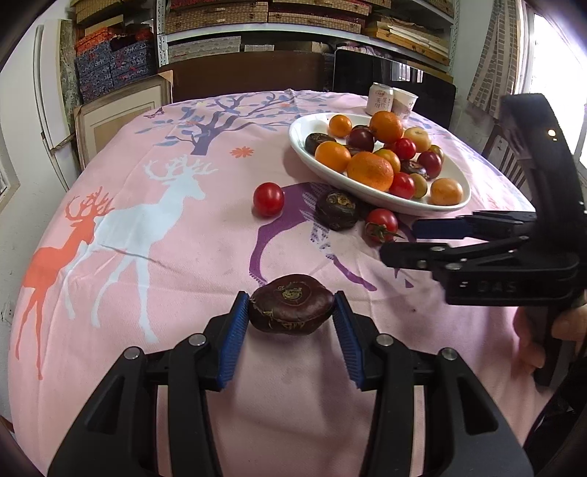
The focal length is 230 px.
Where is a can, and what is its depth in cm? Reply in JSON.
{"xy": [380, 100], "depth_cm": 44.6}
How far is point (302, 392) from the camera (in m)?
0.106
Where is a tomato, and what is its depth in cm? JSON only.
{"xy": [268, 197], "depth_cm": 19.0}
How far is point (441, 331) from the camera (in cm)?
13.1
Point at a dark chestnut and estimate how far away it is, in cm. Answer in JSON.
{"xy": [294, 303], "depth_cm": 11.0}
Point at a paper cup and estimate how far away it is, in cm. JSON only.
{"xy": [404, 100], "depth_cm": 43.9}
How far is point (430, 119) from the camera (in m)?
1.174
